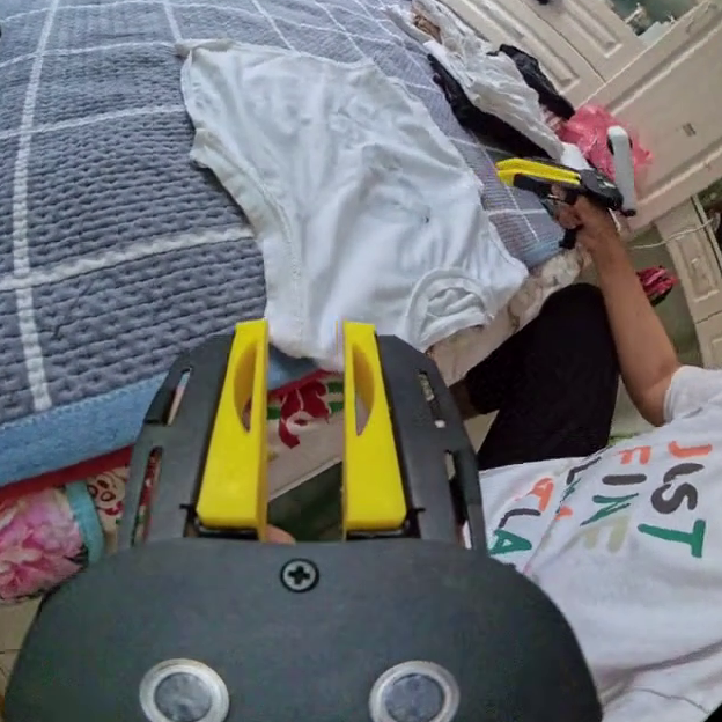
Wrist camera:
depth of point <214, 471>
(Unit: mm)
It's roughly 69 millimetres from the lens.
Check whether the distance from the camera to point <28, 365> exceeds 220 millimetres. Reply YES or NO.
NO
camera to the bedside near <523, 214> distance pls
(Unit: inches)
Close to 20.1 inches.
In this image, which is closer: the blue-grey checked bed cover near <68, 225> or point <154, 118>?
The blue-grey checked bed cover near <68, 225> is nearer.
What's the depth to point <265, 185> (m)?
Maybe 0.229 metres.
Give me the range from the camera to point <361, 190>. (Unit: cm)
It's 29.2 centimetres away.
